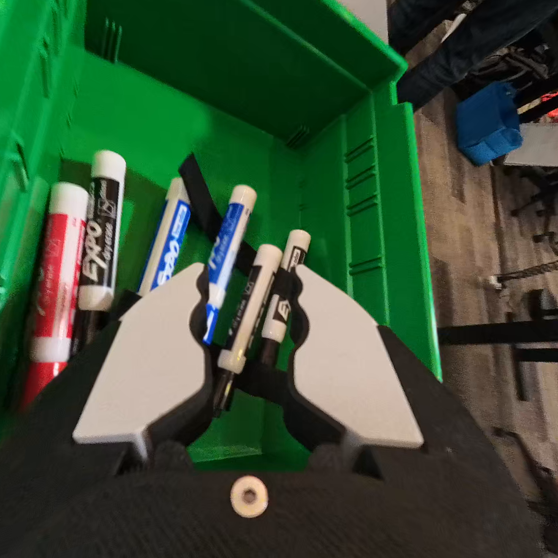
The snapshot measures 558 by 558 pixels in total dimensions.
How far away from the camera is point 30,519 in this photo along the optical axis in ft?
0.150

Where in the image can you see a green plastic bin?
[387, 196]

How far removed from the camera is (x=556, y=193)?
2.776 meters

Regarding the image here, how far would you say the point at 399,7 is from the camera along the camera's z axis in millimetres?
1209

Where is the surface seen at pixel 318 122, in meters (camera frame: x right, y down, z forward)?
(0.031, -0.135, 0.272)

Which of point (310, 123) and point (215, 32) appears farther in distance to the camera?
point (310, 123)

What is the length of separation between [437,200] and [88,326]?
2.195 metres

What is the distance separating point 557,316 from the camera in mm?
2512

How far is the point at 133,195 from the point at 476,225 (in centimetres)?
252.5

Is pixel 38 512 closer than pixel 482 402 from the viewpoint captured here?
Yes

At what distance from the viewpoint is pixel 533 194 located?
3006mm

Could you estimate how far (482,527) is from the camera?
54mm

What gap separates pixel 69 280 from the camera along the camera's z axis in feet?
0.485

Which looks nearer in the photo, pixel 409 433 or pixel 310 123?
pixel 409 433

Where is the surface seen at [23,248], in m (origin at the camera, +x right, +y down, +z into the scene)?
(-0.112, -0.013, 0.123)

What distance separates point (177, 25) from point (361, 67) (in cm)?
12.8

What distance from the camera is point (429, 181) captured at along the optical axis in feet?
6.538

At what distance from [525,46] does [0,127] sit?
3179 millimetres
